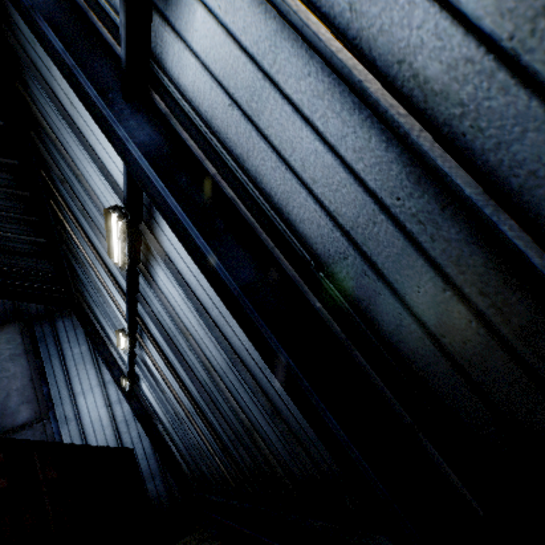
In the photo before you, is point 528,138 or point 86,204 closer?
point 528,138

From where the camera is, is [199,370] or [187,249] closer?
[187,249]

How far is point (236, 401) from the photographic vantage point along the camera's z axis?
6.99 metres

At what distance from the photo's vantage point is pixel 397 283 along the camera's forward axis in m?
2.85

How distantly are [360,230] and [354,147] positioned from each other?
56 cm

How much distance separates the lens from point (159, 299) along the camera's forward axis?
24.3 ft

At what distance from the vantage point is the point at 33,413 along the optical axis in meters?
16.4

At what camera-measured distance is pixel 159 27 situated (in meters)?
3.52

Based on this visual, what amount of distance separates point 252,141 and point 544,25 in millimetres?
2029

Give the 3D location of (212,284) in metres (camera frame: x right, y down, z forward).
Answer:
(-0.54, 0.11, 3.69)

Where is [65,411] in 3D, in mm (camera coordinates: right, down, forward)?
(-8729, 5851, 17207)

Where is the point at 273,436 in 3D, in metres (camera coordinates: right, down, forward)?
(-0.01, 2.44, 6.35)

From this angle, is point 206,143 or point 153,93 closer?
point 206,143

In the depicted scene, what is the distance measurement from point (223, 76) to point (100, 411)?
696 inches

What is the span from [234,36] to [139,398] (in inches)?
701

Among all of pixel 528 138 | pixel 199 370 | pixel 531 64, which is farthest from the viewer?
pixel 199 370

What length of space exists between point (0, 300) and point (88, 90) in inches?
710

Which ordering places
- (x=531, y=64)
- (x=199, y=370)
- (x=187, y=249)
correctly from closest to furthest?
(x=531, y=64) → (x=187, y=249) → (x=199, y=370)

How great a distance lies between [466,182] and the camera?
82.6 inches

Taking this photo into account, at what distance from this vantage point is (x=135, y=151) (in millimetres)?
3766

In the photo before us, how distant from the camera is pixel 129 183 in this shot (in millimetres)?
5274

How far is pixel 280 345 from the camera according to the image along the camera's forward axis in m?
3.39

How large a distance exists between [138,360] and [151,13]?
11724 millimetres
